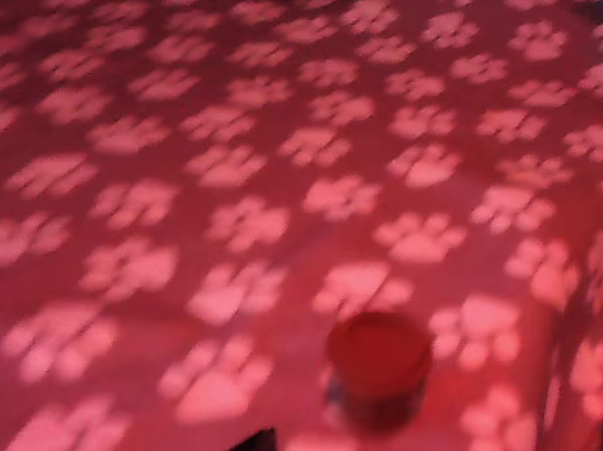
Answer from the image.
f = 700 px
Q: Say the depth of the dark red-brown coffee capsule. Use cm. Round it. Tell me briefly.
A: About 19 centimeters.
